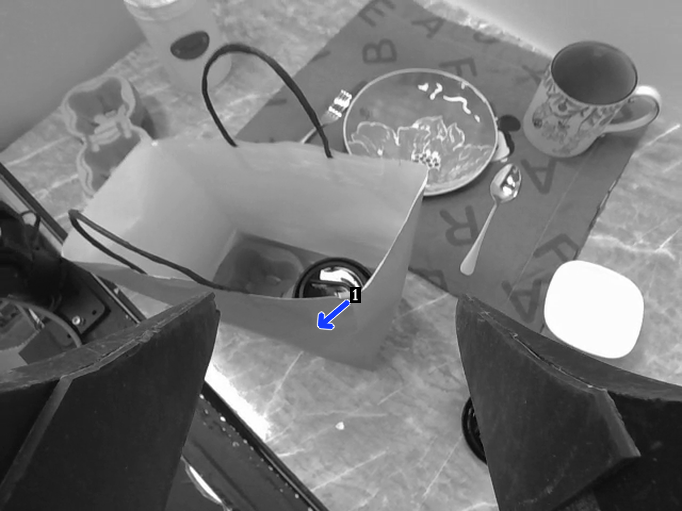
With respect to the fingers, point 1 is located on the left.
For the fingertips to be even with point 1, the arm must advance 0.08 m.
